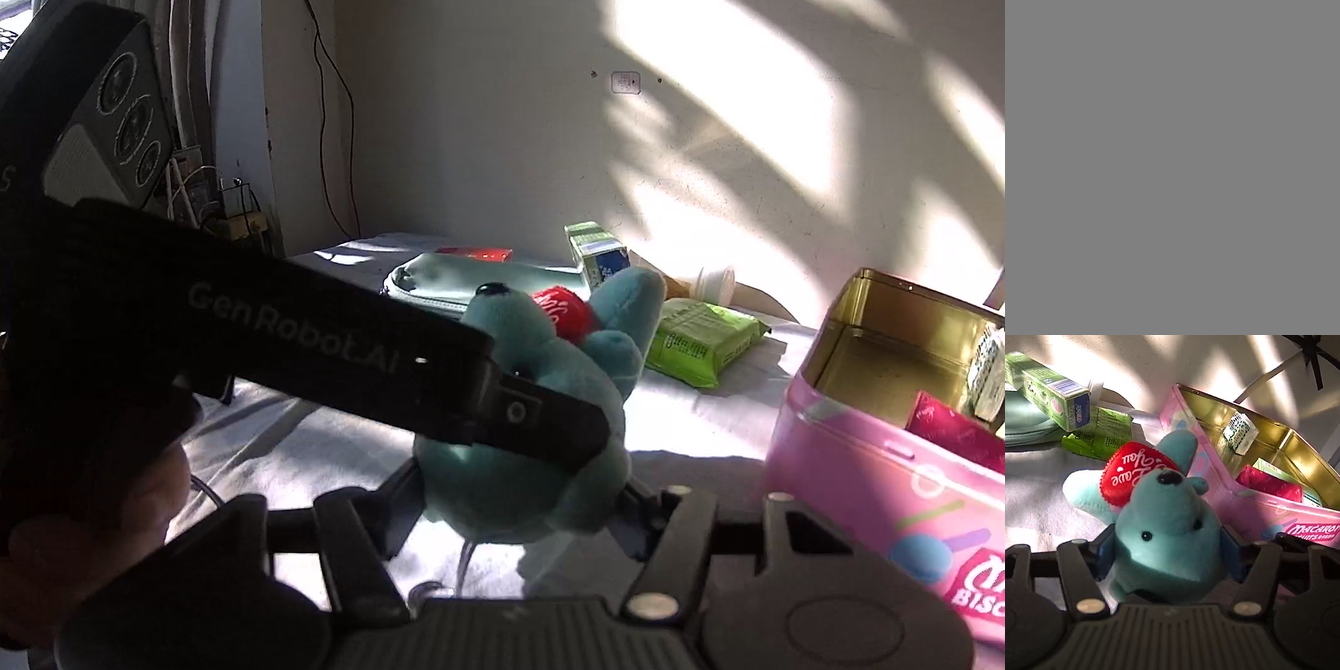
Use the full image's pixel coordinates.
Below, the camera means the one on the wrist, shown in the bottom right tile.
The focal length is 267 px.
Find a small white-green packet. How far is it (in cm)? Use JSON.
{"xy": [1241, 432], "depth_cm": 47.0}
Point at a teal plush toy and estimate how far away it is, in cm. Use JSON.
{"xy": [1168, 521], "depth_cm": 10.9}
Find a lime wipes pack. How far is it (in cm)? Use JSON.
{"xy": [1101, 437], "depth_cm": 29.6}
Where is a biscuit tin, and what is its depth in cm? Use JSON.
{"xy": [1311, 524], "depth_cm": 27.9}
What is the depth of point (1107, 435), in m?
0.301
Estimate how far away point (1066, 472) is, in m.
0.259
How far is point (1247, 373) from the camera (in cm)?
48.7
